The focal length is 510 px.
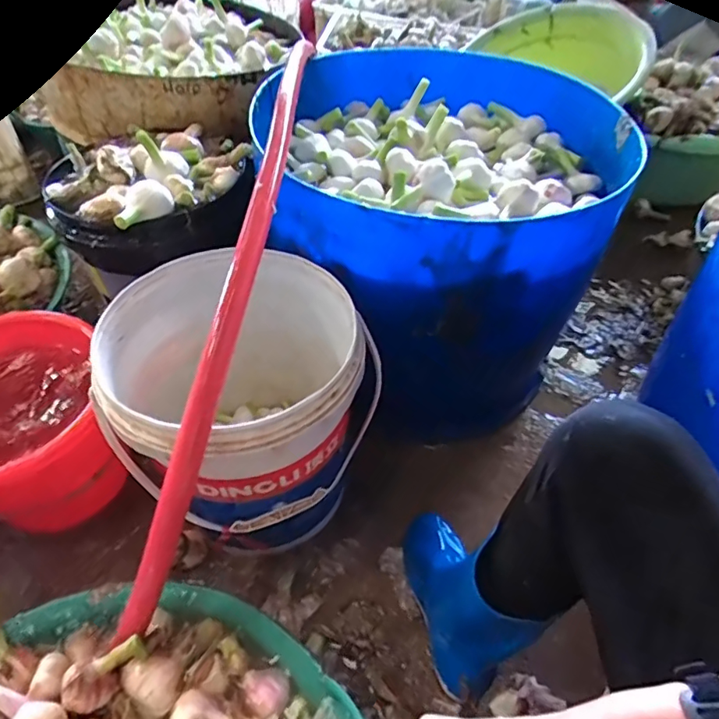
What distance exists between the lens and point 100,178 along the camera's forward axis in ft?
2.46

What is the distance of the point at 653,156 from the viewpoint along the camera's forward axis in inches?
48.95

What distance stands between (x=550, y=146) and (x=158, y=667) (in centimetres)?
91.0

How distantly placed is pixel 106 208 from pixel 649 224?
1.34m

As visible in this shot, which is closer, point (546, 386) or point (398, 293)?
point (398, 293)

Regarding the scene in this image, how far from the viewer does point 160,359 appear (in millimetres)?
747

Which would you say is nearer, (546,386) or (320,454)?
(320,454)

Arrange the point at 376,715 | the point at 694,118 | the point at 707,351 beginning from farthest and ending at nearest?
1. the point at 694,118
2. the point at 376,715
3. the point at 707,351

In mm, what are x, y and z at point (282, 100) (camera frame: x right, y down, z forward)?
(-102, -343, 676)

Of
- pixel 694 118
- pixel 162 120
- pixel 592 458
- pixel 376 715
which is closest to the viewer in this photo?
pixel 592 458

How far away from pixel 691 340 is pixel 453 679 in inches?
19.04

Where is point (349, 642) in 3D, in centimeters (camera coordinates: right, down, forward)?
(-1.3, 37.7, 67.9)

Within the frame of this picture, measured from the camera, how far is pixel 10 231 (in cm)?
95.4

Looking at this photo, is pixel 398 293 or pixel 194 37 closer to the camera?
pixel 398 293

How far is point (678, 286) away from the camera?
1213mm

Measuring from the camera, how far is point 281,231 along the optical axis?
27.23 inches

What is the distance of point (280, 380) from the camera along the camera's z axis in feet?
2.77

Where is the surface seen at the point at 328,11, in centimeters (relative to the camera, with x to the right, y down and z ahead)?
(-9.8, -110.6, 162.0)

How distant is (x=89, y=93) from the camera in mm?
874

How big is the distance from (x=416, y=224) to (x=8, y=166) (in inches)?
49.65

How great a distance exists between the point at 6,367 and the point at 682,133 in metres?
1.61

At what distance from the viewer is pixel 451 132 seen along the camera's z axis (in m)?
0.84

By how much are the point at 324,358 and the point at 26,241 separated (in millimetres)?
647
